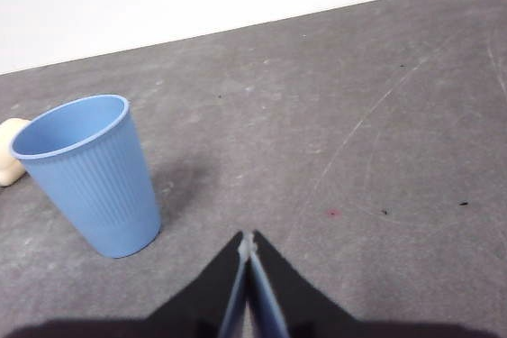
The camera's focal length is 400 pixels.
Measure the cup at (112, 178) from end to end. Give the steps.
Actual span ≈ 12.4 cm
Edges: (54, 108), (157, 233)
Span in the image = sqrt((157 - 54)^2 + (233 - 108)^2) = 162 px
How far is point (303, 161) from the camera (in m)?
0.36
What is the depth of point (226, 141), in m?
0.42
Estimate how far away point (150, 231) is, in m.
0.32
